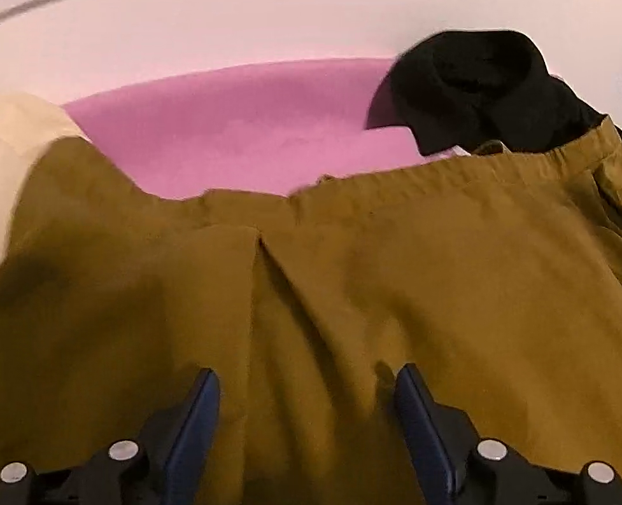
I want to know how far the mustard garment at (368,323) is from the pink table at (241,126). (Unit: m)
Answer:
0.23m
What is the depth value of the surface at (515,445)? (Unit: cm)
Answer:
10cm
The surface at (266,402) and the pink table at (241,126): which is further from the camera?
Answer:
the pink table at (241,126)
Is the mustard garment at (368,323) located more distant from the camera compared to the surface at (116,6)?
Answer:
no
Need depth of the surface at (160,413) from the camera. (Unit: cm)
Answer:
8cm
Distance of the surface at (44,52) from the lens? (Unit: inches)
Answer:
8in
